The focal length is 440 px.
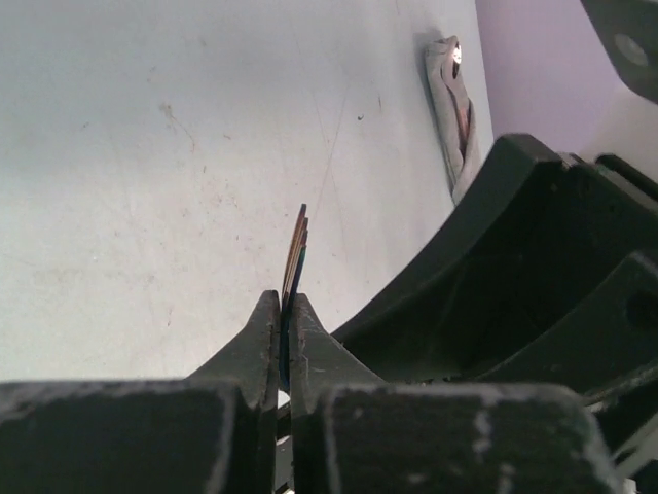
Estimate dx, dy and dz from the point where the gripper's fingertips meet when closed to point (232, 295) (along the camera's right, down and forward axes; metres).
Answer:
(-0.067, 0.022, 0.215)

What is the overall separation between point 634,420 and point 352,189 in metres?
0.391

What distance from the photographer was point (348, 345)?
6.38 inches

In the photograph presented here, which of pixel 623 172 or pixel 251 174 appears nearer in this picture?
pixel 623 172

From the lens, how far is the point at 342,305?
1.536ft

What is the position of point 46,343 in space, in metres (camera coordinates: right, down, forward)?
(-0.175, 0.060, 0.258)

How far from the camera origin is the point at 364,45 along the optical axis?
1.678 feet

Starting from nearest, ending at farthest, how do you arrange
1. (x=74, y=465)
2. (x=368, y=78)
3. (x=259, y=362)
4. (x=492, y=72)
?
(x=74, y=465) → (x=259, y=362) → (x=368, y=78) → (x=492, y=72)

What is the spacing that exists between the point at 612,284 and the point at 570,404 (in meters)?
0.082

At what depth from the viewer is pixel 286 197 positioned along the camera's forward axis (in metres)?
0.413

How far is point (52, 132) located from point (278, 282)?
21.5 cm

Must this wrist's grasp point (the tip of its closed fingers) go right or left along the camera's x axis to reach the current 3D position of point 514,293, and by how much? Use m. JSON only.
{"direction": "right", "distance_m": 0.078}

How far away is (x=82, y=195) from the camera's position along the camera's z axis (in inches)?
10.90

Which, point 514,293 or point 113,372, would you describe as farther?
point 113,372

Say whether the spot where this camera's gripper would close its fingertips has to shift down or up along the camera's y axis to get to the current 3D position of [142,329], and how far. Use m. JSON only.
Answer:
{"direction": "down", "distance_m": 0.041}

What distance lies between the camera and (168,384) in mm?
34

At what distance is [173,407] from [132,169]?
0.307 metres

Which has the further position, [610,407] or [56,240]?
[56,240]

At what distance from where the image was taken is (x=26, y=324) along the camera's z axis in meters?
0.250

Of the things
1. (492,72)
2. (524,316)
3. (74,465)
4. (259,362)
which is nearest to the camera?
(74,465)

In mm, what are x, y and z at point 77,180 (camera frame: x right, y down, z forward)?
(-164, -43, 275)

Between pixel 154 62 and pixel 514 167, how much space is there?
0.283 m

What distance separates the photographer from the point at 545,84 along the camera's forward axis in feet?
2.465

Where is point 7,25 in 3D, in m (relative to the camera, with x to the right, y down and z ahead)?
(-0.193, -0.133, 0.248)

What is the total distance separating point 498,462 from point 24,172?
0.301 meters

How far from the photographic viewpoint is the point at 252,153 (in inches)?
15.16

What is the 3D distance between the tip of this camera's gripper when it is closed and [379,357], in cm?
4.5
